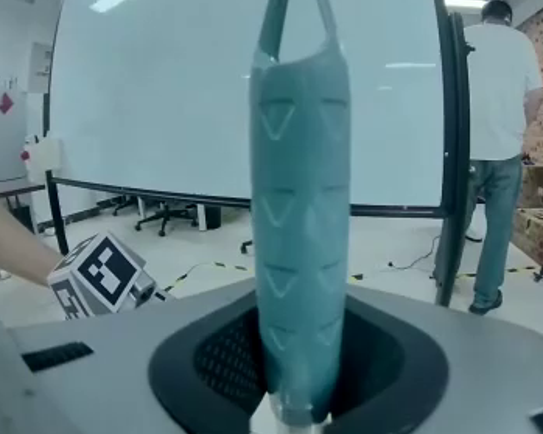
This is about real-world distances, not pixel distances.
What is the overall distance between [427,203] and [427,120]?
131 millimetres

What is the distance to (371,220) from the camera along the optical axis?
2.548 m

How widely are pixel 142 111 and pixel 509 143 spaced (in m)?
1.449

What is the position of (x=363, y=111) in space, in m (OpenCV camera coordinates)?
(0.140, -0.159, 0.313)

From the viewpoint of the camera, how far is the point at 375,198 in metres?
0.351

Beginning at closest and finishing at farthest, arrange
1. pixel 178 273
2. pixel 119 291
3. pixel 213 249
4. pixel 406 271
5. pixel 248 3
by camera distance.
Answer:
pixel 119 291, pixel 248 3, pixel 406 271, pixel 178 273, pixel 213 249

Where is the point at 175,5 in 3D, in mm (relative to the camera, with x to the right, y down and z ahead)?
(-228, -435, 362)

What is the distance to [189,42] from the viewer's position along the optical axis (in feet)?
1.240

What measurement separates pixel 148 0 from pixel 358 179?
2.049 feet

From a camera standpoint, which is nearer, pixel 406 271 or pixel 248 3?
pixel 248 3

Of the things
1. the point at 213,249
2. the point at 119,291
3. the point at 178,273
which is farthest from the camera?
the point at 213,249

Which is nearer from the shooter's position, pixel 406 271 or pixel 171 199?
pixel 171 199

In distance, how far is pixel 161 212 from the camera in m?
2.727

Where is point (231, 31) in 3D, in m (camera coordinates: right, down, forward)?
(-0.085, -0.330, 0.342)

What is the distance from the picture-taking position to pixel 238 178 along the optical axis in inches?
16.81

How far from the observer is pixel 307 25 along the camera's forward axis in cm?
29.5

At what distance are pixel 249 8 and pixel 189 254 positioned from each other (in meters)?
1.957

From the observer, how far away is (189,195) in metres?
0.481

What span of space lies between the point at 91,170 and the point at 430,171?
0.829 meters

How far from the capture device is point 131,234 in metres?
2.409

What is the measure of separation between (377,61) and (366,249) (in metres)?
1.840

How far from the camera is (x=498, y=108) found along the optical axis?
2.335 ft

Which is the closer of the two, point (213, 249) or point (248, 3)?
point (248, 3)
